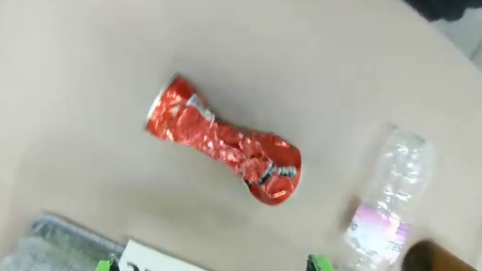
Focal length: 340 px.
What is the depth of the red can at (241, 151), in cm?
24.7
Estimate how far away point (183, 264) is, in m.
0.30
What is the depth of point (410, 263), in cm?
30.5
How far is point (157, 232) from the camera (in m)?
0.30
